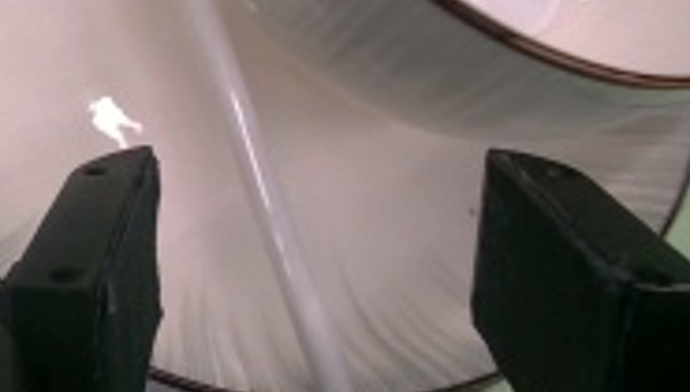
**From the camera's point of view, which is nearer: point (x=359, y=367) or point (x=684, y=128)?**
point (x=359, y=367)

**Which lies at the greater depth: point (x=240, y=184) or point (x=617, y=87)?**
point (x=240, y=184)

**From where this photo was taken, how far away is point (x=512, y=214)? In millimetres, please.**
98 millimetres

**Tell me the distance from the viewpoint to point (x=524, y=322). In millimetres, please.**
95 millimetres

